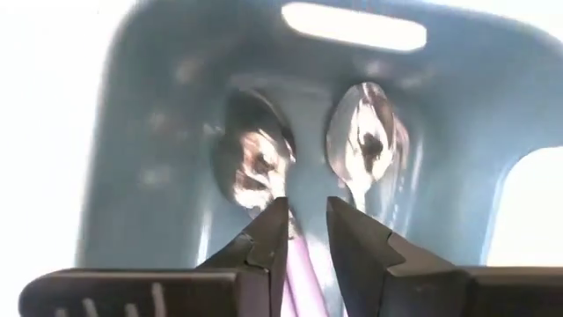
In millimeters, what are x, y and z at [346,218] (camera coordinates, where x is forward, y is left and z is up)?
(84, -18, -17)

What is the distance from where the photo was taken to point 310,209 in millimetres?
149

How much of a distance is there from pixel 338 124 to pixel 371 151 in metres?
0.021

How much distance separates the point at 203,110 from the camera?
0.145 meters

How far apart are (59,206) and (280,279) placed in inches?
5.77

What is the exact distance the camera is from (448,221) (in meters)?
0.142

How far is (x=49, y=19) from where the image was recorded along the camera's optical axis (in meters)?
0.145

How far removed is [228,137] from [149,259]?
0.223 feet

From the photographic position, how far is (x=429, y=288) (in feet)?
0.149

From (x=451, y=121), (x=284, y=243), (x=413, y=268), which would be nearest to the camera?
(x=413, y=268)

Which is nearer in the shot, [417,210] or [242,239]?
[242,239]

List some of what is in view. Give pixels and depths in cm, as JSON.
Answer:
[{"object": "lavender handle", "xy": [301, 265], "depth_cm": 14.7}]

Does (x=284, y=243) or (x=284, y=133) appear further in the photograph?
(x=284, y=133)

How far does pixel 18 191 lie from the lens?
0.154 meters

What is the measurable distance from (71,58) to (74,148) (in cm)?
4.7

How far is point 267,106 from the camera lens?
0.473 ft

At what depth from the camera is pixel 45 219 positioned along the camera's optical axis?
15.5 cm

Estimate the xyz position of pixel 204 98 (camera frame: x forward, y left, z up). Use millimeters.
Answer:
(143, 40, 31)
